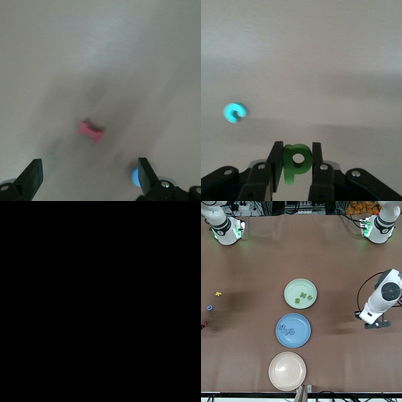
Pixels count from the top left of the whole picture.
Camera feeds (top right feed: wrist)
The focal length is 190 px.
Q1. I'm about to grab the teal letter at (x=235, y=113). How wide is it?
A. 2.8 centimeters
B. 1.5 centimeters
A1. A.

